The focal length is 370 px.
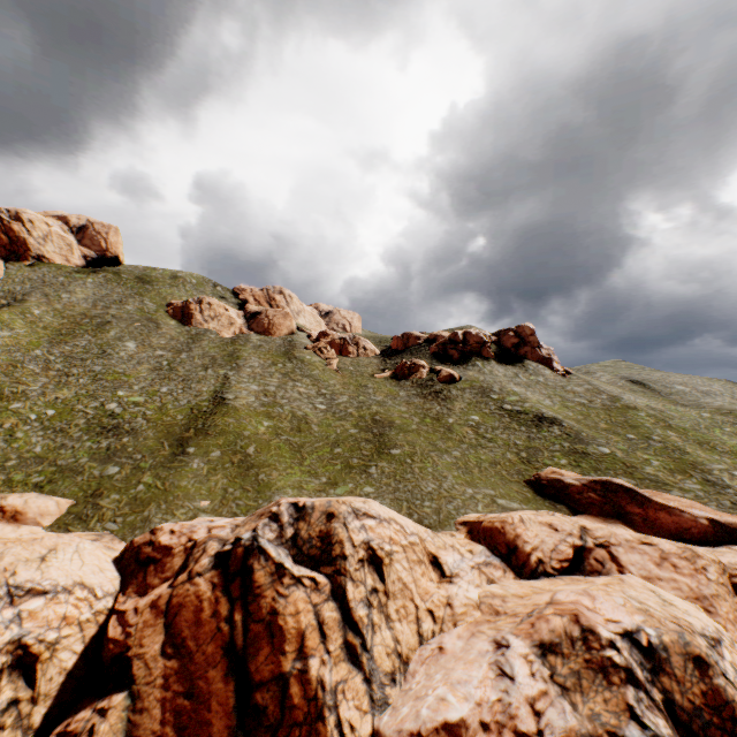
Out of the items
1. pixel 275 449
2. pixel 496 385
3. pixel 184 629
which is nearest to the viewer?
pixel 184 629

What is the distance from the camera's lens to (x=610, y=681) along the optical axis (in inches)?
552

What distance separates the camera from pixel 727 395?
70062mm

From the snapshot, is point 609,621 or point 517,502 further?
point 517,502

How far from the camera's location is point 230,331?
70.6 meters

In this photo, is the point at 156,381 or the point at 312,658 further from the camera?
the point at 156,381

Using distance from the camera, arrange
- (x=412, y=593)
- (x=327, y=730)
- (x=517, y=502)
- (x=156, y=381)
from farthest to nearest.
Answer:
(x=156, y=381) > (x=517, y=502) > (x=412, y=593) > (x=327, y=730)

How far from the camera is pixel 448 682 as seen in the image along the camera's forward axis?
14.8 meters

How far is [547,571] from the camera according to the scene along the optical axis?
23.5 meters

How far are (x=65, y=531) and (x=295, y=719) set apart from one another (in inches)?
892

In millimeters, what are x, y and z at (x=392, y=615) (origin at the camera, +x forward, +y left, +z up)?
(18641, -1194, -12495)

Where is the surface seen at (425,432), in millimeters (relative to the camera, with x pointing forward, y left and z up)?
(44469, -6879, -7713)

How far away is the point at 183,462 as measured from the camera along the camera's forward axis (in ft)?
115

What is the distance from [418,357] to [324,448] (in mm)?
33088

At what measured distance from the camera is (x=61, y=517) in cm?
2797

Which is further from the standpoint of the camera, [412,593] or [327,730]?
[412,593]

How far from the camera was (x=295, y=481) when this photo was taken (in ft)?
111

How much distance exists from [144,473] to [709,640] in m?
38.9

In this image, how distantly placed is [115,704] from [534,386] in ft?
193

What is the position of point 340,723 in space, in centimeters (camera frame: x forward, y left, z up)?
(1459, 112, -1406)

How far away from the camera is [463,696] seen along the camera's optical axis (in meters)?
13.8

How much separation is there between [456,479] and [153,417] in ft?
113

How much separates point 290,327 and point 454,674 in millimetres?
67006
